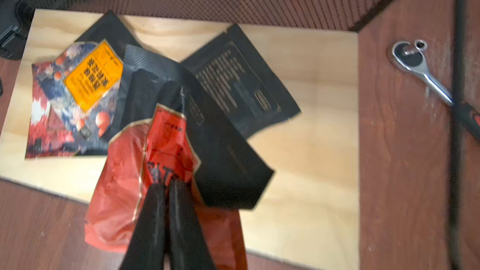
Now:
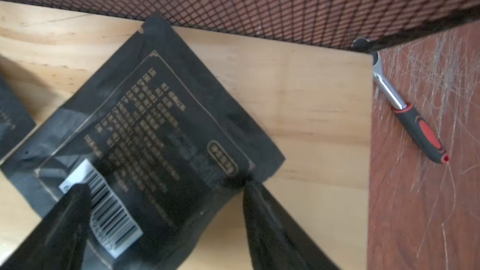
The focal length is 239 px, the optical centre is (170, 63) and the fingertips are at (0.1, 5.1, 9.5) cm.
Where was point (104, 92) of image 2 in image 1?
[201, 59]
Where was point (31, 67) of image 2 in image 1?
[157, 47]
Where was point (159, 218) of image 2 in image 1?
[227, 119]
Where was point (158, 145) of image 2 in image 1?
[228, 88]
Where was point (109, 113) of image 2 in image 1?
[203, 69]
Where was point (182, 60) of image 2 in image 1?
[244, 45]
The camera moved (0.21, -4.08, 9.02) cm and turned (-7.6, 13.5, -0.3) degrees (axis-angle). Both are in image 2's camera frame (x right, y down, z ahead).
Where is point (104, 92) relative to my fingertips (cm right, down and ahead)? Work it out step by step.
Same point in image 1: (201, 59)
Lens distortion: small
With the camera's turn undone = (201, 59) rotated by (7.6, -13.5, 0.3) degrees = (144, 27)
Shift in y = 27 − 92 = -65 px
Pixels from centre = 27 − 63 = -36 px
Depth = (focal length × move down − pixels from centre × move ahead) ÷ shift = (239 × (-4.08) − (-36) × 9.02) ÷ (-65) = (-975.12 − (-324.72)) ÷ (-65) = -650.4 ÷ (-65) = 10.0 cm
Right of the camera = (x − centre x) × depth ÷ focal length = (104 − 170) × 10.0 ÷ 239 = -2.8 cm
Down from the camera = (y − centre y) × depth ÷ focal length = (92 − 63) × 10.0 ÷ 239 = 1.2 cm
From the fingertips = (right, down, depth) − fingertips = (-2.8, 1.2, 10.0) − (0.1, 5.1, 9.5) = (-2.9, -3.9, 0.5) cm
Would the fingertips close on that exact spot? no
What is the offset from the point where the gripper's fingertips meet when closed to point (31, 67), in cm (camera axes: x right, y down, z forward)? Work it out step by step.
Same point in image 1: (157, 47)
Lens distortion: small
With the camera's turn undone = (157, 47) rotated by (7.6, -13.5, 0.3) degrees = (98, 13)
Shift in x = 98 − 31 = 67 px
Pixels from centre = 98 − 170 = -72 px
Depth = (focal length × move right − pixels from centre × move ahead) ÷ shift = (239 × 0.21 − (-72) × 9.02) ÷ 67 = (50.19 − (-649.44)) ÷ 67 = 699.63 ÷ 67 = 10.4 cm
Right of the camera = (x − centre x) × depth ÷ focal length = (31 − 170) × 10.4 ÷ 239 = -6.0 cm
Down from the camera = (y − centre y) × depth ÷ focal length = (67 − 63) × 10.4 ÷ 239 = 0.2 cm
From the fingertips = (right, down, depth) − fingertips = (-6.0, 0.2, 10.4) − (0.1, 5.1, 9.5) = (-6.1, -4.9, 0.9) cm
Would the fingertips close on that exact spot? no
